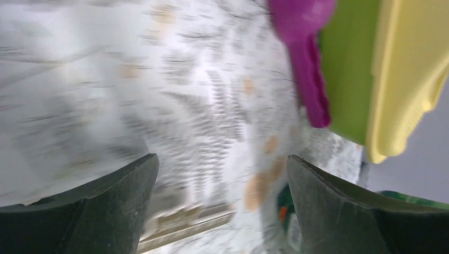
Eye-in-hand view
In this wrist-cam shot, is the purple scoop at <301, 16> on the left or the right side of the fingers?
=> Easy: right.
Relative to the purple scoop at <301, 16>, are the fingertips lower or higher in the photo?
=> In the photo, the fingertips appear lower than the purple scoop at <301, 16>.
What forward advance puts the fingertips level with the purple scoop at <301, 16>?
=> Looks like 12.5 cm.
